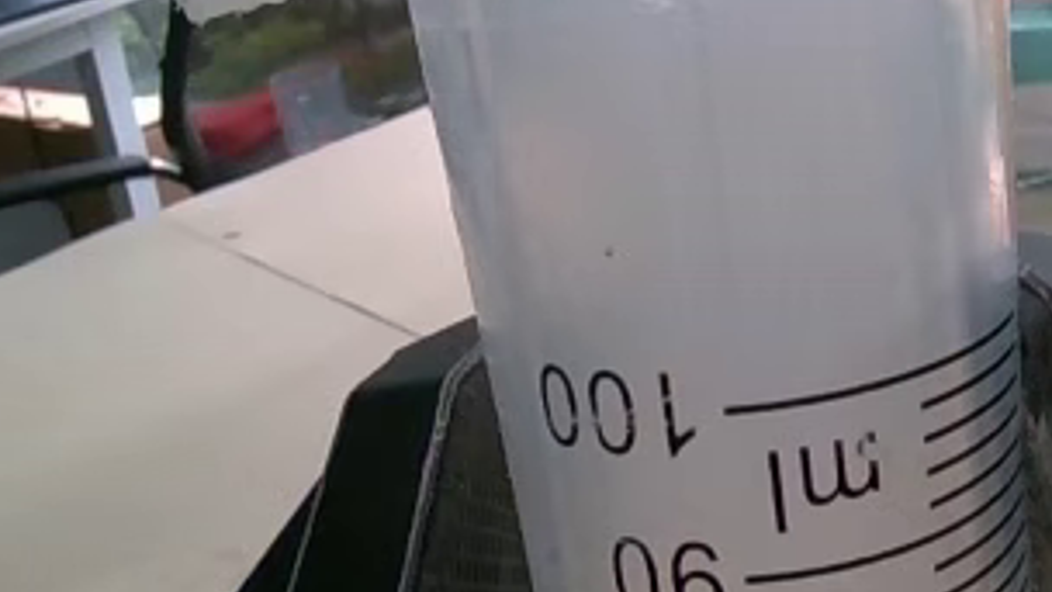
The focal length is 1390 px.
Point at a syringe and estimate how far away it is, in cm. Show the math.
Pixel: (728, 479)
Opposite edges: (501, 424), (1018, 372)
Apparent size = √((1018 − 501)² + (424 − 372)²) = 520 px
Real size ≈ 3.0 cm
Depth = focal length × real size ÷ apparent size = 1390 × 3.0 ÷ 520 = 8.0 cm
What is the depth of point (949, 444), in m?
0.078
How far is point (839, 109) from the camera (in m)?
0.072
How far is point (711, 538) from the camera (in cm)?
7.7
